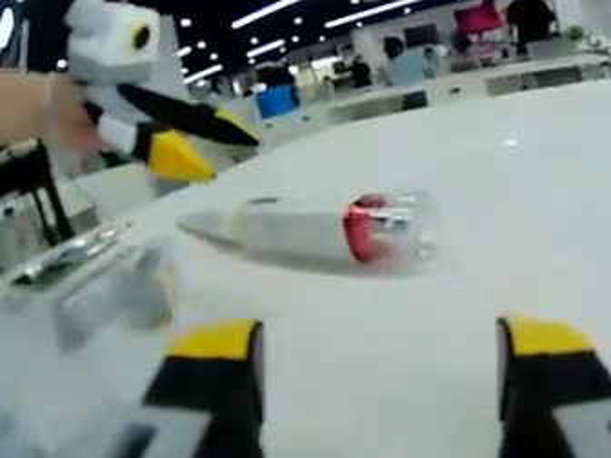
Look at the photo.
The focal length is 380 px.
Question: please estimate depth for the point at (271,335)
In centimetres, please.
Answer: 20.3 cm

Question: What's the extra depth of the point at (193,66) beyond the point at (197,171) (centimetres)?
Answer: 507.3 cm

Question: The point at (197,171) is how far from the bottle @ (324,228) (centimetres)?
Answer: 9.9 cm

